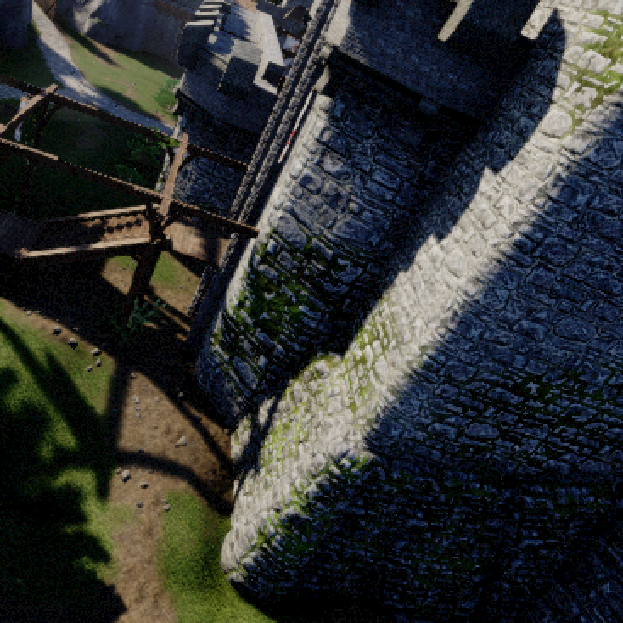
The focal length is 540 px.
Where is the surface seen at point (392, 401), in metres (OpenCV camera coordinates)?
(1.94, 2.20, 14.83)

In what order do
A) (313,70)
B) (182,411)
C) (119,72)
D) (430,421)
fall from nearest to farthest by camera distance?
1. (430,421)
2. (313,70)
3. (182,411)
4. (119,72)

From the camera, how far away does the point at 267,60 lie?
28.4 m

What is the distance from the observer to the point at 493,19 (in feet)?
40.4

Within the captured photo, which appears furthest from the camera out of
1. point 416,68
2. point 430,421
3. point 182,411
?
point 182,411

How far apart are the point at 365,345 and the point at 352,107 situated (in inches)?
272

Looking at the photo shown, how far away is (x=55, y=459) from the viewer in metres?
17.0

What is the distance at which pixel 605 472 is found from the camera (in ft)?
55.1

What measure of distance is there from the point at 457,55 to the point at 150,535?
51.2 feet

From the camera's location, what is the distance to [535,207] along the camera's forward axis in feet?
39.0

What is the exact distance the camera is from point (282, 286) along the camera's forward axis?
18.4 metres

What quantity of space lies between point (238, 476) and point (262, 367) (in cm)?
391

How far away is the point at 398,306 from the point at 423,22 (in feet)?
24.0

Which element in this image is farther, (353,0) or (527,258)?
(353,0)

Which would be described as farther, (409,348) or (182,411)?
(182,411)

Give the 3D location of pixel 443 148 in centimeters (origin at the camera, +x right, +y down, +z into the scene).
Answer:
(348, -451, 1513)

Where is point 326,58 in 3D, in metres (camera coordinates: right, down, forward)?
(0.39, -7.15, 14.84)

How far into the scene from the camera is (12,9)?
40093 mm

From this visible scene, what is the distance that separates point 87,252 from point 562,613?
19.0m

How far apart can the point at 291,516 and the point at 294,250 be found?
7865 millimetres

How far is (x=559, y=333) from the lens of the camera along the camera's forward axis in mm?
13636

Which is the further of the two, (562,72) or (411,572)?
(411,572)

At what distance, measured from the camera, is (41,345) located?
744 inches
